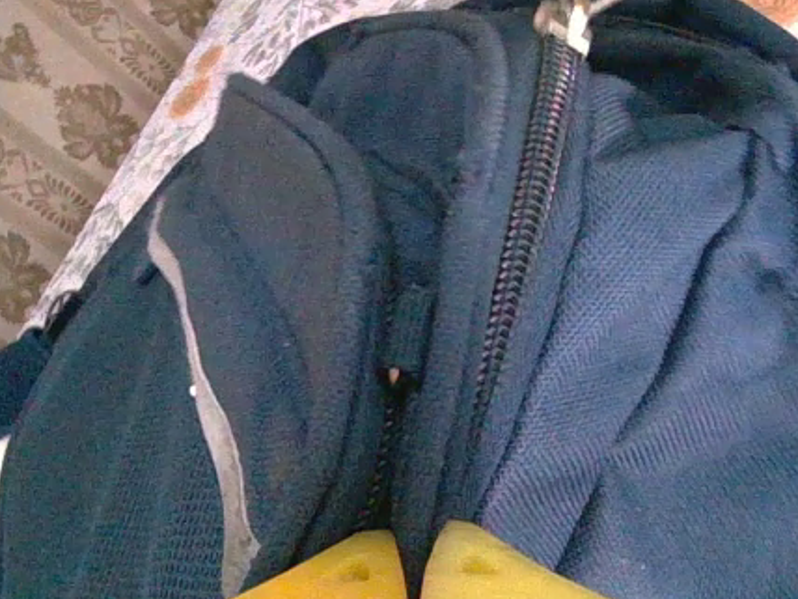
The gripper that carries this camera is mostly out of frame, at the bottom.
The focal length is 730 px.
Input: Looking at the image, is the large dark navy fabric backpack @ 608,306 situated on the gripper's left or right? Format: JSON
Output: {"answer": "right"}
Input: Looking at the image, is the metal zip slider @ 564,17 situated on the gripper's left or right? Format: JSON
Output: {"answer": "right"}
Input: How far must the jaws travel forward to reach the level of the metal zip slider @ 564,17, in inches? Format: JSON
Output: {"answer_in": 2.6}
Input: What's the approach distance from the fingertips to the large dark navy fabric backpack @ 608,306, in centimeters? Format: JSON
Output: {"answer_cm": 4.5}
